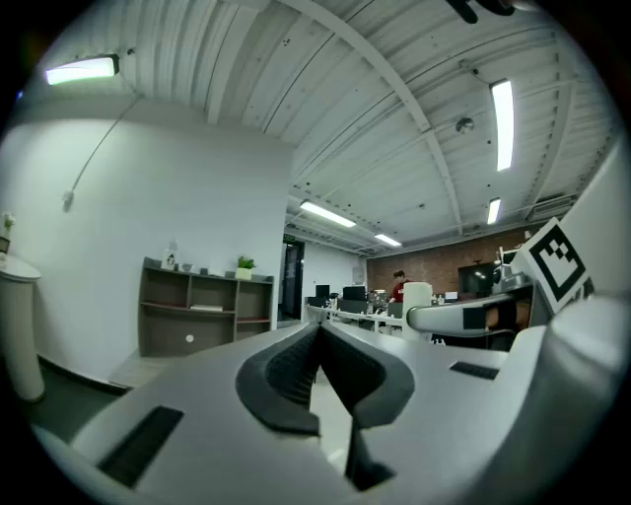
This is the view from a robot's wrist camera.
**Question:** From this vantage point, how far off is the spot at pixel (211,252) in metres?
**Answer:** 0.924 meters

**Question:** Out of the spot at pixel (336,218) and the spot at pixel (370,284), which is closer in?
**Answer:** the spot at pixel (336,218)

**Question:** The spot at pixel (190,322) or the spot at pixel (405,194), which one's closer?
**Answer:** the spot at pixel (190,322)

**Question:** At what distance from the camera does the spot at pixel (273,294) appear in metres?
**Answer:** 1.057 meters

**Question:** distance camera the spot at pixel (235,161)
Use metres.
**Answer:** 1.122 meters

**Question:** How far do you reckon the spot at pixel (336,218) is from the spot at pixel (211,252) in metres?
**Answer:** 2.036 meters

